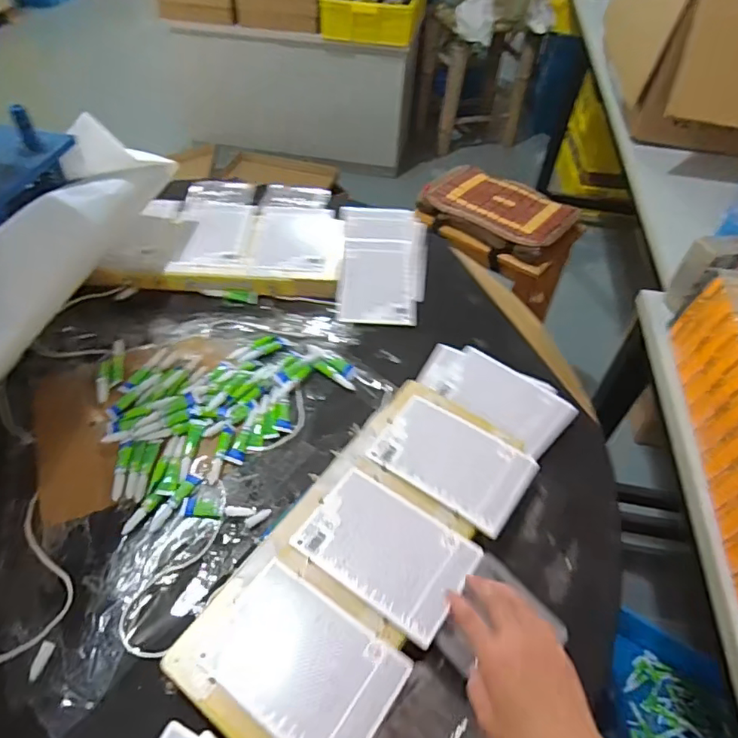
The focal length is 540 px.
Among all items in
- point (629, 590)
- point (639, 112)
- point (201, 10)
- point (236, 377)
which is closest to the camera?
point (236, 377)

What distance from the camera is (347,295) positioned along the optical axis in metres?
0.85

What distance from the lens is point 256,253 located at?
2.863 ft

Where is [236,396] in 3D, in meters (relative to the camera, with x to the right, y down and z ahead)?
(-0.173, 0.036, 0.698)

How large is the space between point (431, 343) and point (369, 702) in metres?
0.48

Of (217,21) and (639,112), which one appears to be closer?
(639,112)

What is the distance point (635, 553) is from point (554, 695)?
125.0 cm

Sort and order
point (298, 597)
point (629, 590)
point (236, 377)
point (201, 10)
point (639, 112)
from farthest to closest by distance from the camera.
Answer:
point (201, 10) → point (629, 590) → point (639, 112) → point (236, 377) → point (298, 597)

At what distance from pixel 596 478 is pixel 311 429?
0.36m

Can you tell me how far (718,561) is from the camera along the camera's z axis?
61.4 centimetres

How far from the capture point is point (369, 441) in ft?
2.12

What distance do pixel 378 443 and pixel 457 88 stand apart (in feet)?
7.72

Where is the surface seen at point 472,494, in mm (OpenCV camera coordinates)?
(114, 139, 604)

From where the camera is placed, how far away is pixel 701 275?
0.83 metres

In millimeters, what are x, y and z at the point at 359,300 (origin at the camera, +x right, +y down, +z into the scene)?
(-15, -106, 845)

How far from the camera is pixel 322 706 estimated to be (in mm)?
459

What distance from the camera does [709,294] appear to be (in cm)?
78.2

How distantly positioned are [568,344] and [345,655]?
231.4 cm

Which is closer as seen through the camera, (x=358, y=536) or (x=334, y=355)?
(x=358, y=536)

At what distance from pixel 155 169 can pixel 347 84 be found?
180.6 centimetres

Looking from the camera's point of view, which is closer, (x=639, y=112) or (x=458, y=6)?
(x=639, y=112)

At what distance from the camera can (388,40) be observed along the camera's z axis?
87.10 inches

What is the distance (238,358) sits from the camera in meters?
0.76
